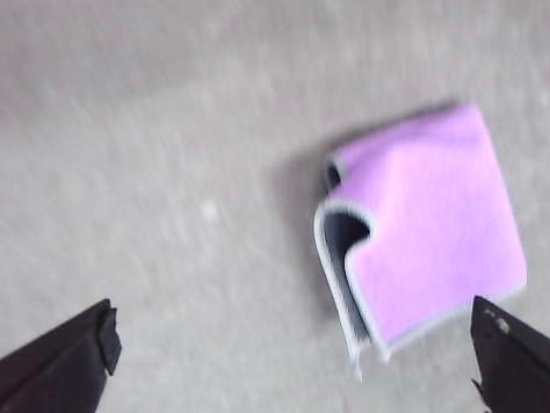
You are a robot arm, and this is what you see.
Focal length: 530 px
Prompt: I'd like the distance from the camera to the clothes at (425, 225). A rough figure will do.
Response: 325 millimeters

Prompt: Distance of the spot at (157, 110) from camera < 400 millimeters?
Response: Yes

Prompt: From the camera, how far is the spot at (306, 179)? A rough figure will do.
Response: 318 millimeters

Prompt: what depth is the spot at (526, 0) at
A rough figure will do.
Response: 362 millimeters

Prompt: Say the depth of the spot at (287, 172). A rough figure will do.
Response: 314 millimeters

Prompt: Which object lies further away from the lens, the spot at (74, 234) or the spot at (369, 120)?
Response: The spot at (369, 120)

Prompt: Depth reading at the spot at (486, 181)? A rough figure will do.
Response: 333 millimeters

